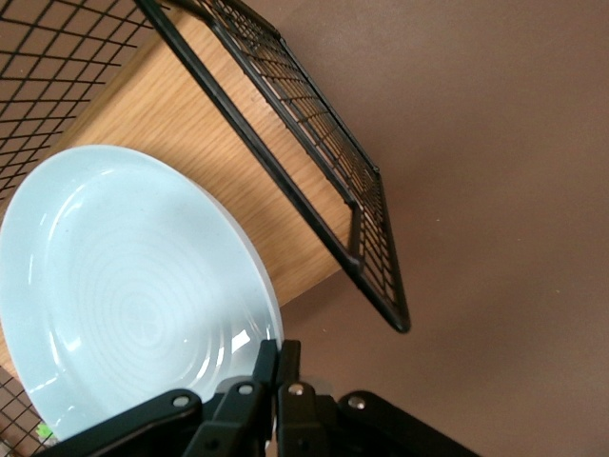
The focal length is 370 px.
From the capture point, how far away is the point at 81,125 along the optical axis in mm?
201

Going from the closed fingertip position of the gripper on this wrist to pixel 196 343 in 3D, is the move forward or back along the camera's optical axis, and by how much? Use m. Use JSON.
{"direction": "forward", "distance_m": 0.029}

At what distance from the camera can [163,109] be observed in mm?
191

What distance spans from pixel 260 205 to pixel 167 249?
0.053 meters

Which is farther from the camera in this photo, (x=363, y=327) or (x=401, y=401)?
(x=401, y=401)

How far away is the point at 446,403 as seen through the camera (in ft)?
1.367

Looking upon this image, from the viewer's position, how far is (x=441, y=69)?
0.306 metres

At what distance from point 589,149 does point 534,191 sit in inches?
2.08

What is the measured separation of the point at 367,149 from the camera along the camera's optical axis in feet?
1.102

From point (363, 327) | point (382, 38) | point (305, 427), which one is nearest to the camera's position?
point (305, 427)

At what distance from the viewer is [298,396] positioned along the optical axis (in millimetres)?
114

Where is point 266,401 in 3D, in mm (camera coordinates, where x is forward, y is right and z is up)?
(121, -13, -57)

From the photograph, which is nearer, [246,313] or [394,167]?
[246,313]

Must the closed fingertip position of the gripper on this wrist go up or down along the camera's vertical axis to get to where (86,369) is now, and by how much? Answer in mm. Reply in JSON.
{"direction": "down", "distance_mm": 23}

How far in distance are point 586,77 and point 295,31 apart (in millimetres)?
239

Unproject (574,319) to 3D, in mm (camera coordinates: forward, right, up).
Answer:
(361, 265, -89)

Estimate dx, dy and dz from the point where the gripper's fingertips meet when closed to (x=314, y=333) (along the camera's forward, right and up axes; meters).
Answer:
(0.248, 0.019, -0.056)

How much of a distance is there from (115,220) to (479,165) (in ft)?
0.958

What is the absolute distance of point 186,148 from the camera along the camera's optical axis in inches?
7.75

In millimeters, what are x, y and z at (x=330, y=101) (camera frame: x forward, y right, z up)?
(328, 21, 115)

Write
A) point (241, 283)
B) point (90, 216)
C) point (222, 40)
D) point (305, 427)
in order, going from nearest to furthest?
point (305, 427) < point (222, 40) < point (241, 283) < point (90, 216)

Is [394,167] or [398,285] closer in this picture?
[398,285]

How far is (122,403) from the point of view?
8.33 inches

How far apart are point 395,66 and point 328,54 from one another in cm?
5.7

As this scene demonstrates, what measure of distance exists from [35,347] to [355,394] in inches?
7.79

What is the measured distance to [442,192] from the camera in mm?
339

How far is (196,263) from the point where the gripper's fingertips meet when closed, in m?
0.063
